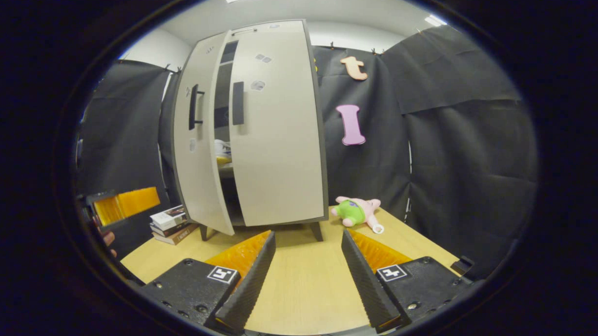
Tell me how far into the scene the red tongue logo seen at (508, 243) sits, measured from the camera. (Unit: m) There isn't a red tongue logo in this view.
